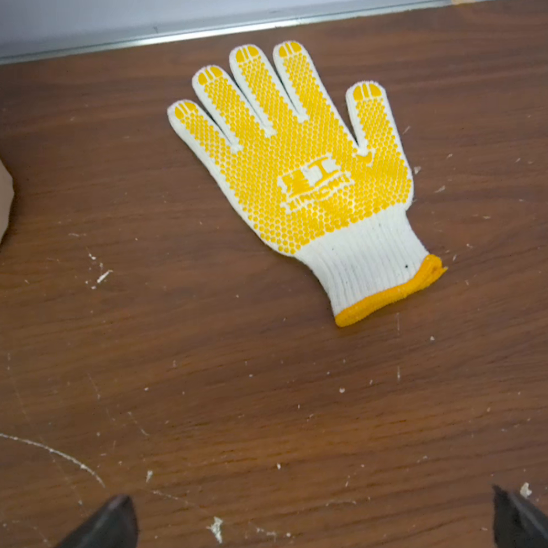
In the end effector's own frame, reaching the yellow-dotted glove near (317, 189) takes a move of 1 cm to the right, 4 cm up and 20 cm forward.
